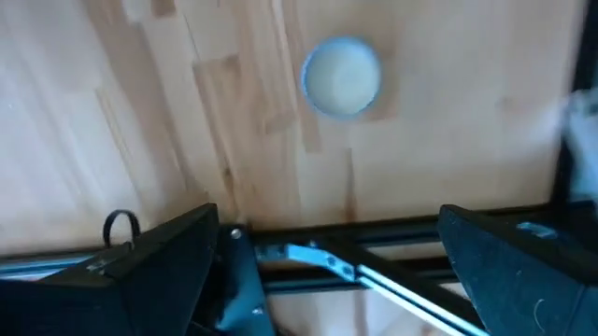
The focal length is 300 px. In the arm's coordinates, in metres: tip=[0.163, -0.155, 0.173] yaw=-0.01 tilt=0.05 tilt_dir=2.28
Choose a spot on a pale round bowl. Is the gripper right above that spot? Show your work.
Pale round bowl: at (341, 77)
Spot straight below the gripper: (318, 130)
Gap right in the image ≈ 0.017 m
Gap up in the image ≈ 0.049 m
Image right, in the arm's axes = (cos(yaw), sin(yaw)) = (cos(-0.01), sin(-0.01)) = (1.000, -0.010)
Image up, in the arm's axes = (-sin(yaw), cos(yaw)) = (0.010, 1.000)
Move = gap right · image right + gap up · image up = 0.017 · (1.000, -0.010) + 0.049 · (0.010, 1.000) = (0.017, 0.049) m
New position = tip + move = (0.163, -0.155) + (0.017, 0.049) = (0.180, -0.106) m
Distance to move = √(0.017² + 0.049²) = 0.052 m
Lined up (within 0.02 m)? 0.052 ≥ 0.02, so no
